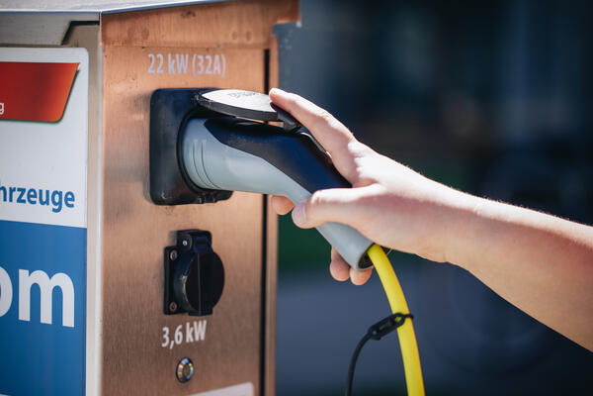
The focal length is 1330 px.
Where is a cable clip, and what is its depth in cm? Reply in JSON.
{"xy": [387, 325], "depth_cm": 91.7}
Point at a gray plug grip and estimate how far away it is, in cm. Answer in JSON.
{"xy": [258, 180], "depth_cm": 97.8}
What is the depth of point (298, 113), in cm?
96.5
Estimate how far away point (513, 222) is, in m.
0.959
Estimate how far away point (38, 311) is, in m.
1.034
